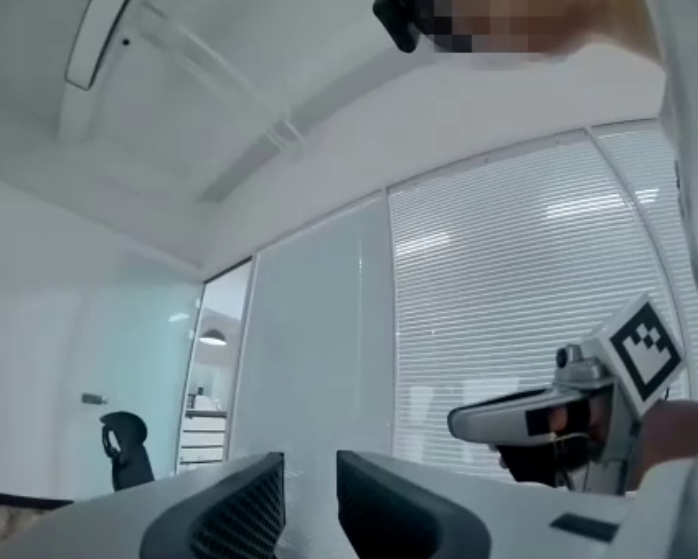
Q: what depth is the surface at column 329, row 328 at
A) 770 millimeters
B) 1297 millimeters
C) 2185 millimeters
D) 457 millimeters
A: B)
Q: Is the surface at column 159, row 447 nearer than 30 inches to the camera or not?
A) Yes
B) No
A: B)
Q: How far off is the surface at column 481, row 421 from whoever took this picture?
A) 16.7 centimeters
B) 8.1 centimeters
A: A)
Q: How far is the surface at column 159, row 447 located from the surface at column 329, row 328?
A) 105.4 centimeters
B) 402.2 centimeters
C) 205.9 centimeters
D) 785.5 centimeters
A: C)
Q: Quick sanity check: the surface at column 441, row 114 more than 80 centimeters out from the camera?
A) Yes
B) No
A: A)
